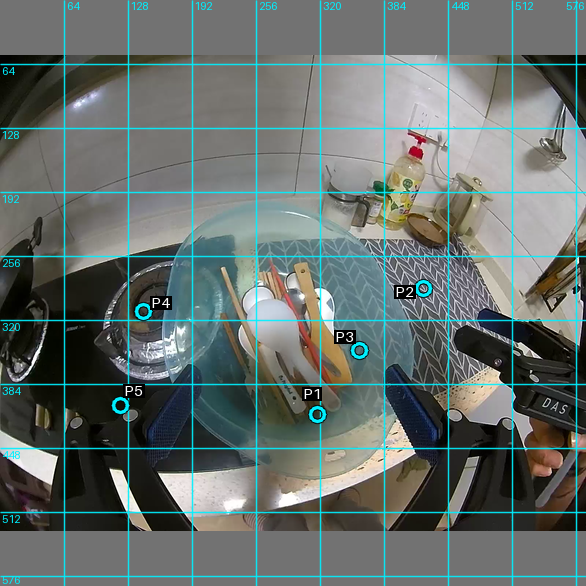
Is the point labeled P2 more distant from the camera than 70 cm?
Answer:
nope
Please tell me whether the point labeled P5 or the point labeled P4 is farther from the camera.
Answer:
the point labeled P4
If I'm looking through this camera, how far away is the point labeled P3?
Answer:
32.3 cm
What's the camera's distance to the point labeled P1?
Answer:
25.3 cm
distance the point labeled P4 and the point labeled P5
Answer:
14.9 cm
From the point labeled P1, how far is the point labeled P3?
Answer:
11.9 cm
